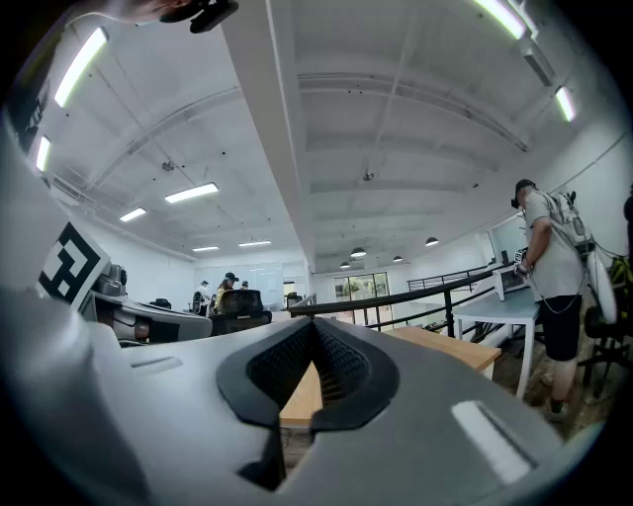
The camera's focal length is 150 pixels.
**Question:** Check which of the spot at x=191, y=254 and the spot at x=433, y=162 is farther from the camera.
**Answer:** The spot at x=191, y=254

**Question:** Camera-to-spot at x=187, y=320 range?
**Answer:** 0.13m

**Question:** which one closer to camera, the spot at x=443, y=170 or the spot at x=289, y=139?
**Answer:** The spot at x=289, y=139

